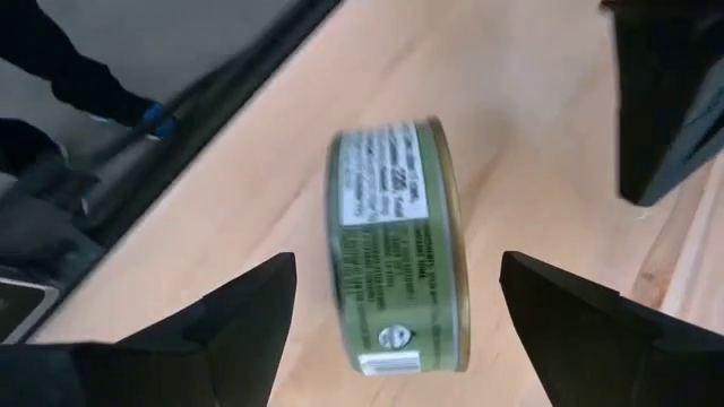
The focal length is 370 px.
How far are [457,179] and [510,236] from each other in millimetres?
38

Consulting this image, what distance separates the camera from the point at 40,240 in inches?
5.36

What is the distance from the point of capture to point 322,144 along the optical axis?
0.188 m

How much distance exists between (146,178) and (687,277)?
0.881ft

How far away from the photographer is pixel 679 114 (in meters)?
0.126

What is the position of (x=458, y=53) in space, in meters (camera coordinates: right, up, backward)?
(0.051, 0.087, -0.213)

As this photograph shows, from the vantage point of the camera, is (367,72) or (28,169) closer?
(28,169)

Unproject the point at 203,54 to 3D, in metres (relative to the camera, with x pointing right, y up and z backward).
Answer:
(-0.090, 0.081, -0.197)

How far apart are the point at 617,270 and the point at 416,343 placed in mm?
137

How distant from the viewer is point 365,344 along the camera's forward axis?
0.325ft

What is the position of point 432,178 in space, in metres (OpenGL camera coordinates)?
(0.017, 0.008, -0.103)

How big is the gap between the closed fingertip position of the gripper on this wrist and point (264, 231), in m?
0.087

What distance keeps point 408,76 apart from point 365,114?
0.035 m

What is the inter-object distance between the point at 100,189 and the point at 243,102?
7.6 cm

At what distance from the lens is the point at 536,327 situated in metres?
0.088

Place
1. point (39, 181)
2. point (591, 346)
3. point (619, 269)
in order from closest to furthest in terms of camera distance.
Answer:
point (591, 346)
point (39, 181)
point (619, 269)

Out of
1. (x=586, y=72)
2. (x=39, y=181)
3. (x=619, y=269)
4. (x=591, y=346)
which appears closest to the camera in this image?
(x=591, y=346)

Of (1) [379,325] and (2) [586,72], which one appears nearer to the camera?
(1) [379,325]

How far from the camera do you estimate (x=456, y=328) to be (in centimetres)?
9.8

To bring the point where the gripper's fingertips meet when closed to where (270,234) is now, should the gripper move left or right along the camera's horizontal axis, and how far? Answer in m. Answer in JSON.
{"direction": "left", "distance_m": 0.056}

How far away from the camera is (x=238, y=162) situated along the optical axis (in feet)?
0.592

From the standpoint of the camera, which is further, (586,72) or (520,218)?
(586,72)

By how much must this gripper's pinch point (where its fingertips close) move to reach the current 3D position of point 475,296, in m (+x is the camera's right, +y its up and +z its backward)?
(0.038, -0.024, -0.062)

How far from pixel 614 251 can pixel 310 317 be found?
0.153m

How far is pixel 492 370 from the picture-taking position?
0.162 m

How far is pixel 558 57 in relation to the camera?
219mm

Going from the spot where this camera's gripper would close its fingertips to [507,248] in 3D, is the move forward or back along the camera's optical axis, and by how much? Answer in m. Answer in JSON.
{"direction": "forward", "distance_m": 0.071}
